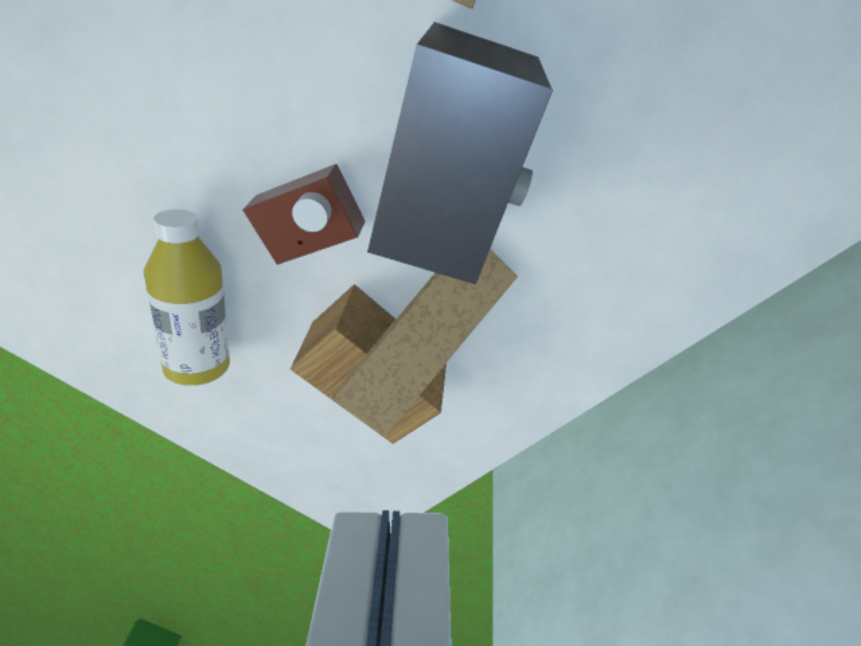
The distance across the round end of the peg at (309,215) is 1.0 inches.
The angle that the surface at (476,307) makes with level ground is 33°.
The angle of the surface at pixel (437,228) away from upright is 90°.
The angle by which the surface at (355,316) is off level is 90°.
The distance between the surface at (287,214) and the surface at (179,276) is 3.8 inches.
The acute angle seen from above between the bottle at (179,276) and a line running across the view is 81°.
